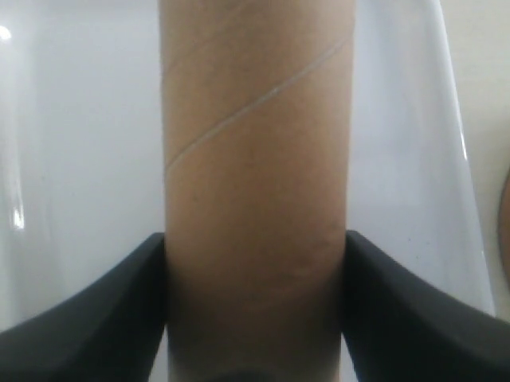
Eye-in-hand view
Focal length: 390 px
Prompt: In this wrist-cam shot, is the tray seen at <80, 159> on the left or the right side of the fingers?
Response: With the gripper as reference, the tray seen at <80, 159> sits to the left.

Prompt: Lining up with the tube seen at <255, 159> — what's the left/right and up/down move for the gripper?
Response: The planar move that aligns the end effector with the tube seen at <255, 159> is 0.1 cm to the left and 4.4 cm up.

Prompt: If the hand keeps moving straight where it points, how far until the fingertips are level with the tray seen at <80, 159>?
Response: Projected onto the approach axis, the distance from the fingertips to the tray seen at <80, 159> comes to 5.0 cm.

